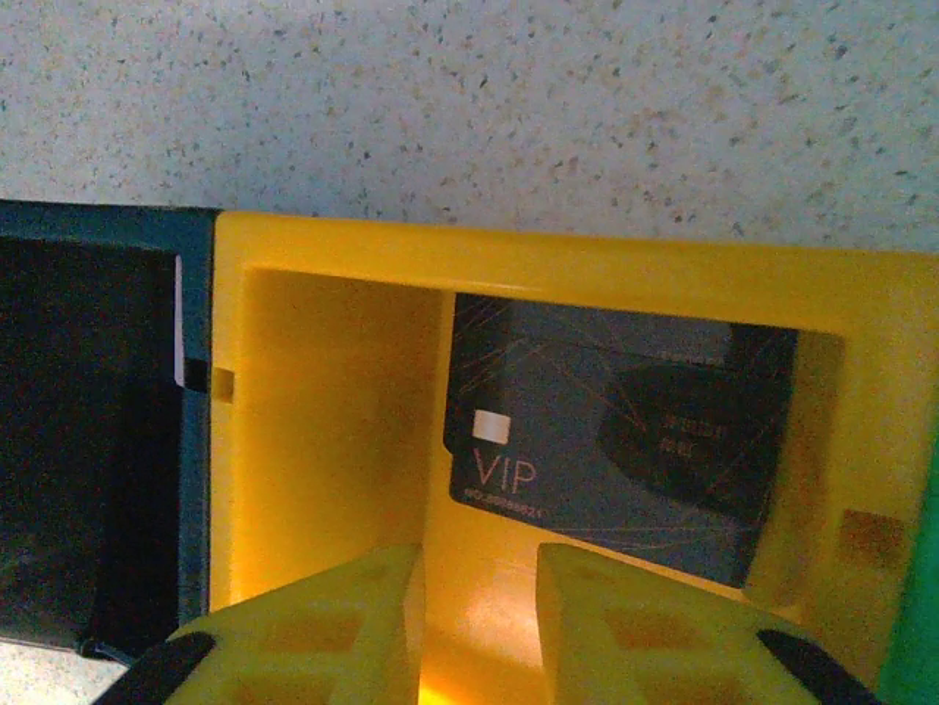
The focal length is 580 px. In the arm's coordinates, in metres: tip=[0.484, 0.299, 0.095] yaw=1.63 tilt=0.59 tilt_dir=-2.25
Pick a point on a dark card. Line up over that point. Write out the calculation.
Dark card: pixel (587, 426)
Going straight down, the gripper lands at: (596, 466)
Error right in the picture ≈ -0.002 m
Error up in the picture ≈ 0.011 m
Picture right, in the arm's axes = (cos(yaw), sin(yaw)) = (cos(1.63), sin(1.63)) = (-0.059, 0.998)
Picture up, in the arm's axes = (-sin(yaw), cos(yaw)) = (-0.998, -0.059)
Move = error right × picture right + error up × picture up = -0.002 × (-0.059, 0.998) + 0.011 × (-0.998, -0.059) = (-0.011, -0.003) m
Goal = tip + move = (0.484, 0.299) + (-0.011, -0.003) = (0.473, 0.296) m
Length of the move = √((-0.011)² + (-0.003)²) = 0.011 m
Lined up already (within 0.02 m)? 0.011 < 0.02, so yes
